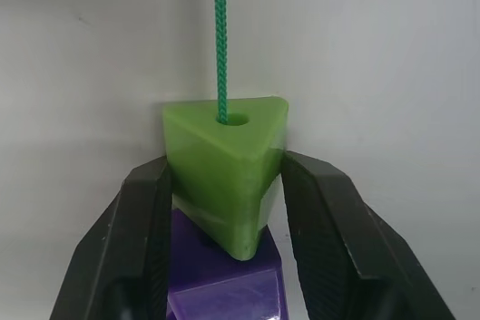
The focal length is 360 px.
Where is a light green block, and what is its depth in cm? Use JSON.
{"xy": [224, 164], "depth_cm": 7.7}
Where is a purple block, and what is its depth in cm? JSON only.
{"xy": [226, 300], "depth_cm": 9.5}
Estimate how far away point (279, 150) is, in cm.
8.8
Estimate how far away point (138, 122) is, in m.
0.097
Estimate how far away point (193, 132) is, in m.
0.081
